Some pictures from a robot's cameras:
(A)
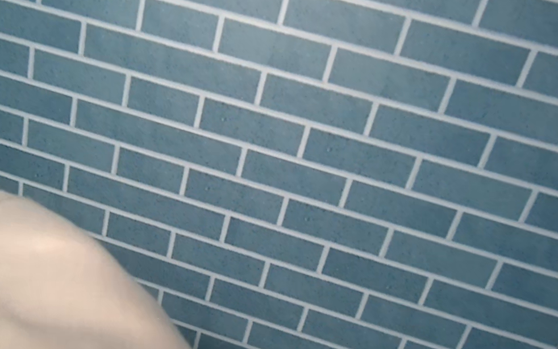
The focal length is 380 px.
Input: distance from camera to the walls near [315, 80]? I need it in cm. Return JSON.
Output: {"result_cm": 45.1}
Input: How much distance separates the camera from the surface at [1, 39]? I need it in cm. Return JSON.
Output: {"result_cm": 43.6}
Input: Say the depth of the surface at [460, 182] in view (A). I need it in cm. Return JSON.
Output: {"result_cm": 46.2}
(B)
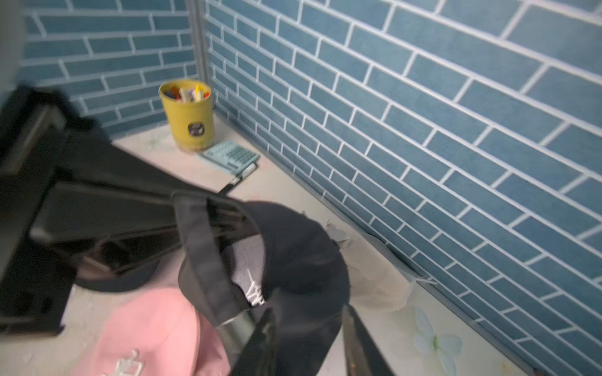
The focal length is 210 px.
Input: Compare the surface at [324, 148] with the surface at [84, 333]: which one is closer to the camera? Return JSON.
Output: {"result": "surface at [84, 333]"}
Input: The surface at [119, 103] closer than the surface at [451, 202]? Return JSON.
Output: {"result": false}
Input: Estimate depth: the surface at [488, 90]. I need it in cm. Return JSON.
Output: {"result_cm": 31.4}
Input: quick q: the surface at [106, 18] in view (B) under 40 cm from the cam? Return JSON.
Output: {"result": false}
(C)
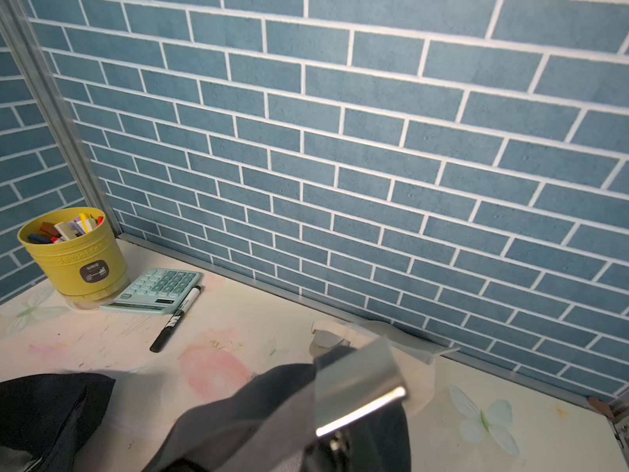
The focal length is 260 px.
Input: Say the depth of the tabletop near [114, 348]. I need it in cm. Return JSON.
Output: {"result_cm": 50.3}
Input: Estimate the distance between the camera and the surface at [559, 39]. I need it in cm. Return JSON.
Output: {"result_cm": 27.0}
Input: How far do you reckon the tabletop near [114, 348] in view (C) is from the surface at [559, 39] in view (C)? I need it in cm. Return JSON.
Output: {"result_cm": 76.9}
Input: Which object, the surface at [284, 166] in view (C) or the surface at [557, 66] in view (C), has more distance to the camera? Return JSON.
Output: {"result": "surface at [284, 166] in view (C)"}
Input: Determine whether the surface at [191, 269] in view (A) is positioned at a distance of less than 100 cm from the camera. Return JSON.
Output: {"result": true}
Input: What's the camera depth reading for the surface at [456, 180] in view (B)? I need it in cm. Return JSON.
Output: {"result_cm": 39.2}
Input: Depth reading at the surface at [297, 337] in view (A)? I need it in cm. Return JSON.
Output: {"result_cm": 51.2}
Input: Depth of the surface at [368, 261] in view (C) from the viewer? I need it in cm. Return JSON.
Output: {"result_cm": 50.5}
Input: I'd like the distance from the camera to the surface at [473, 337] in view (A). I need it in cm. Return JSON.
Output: {"result_cm": 50.0}
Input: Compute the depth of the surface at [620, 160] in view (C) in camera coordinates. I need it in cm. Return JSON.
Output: {"result_cm": 28.7}
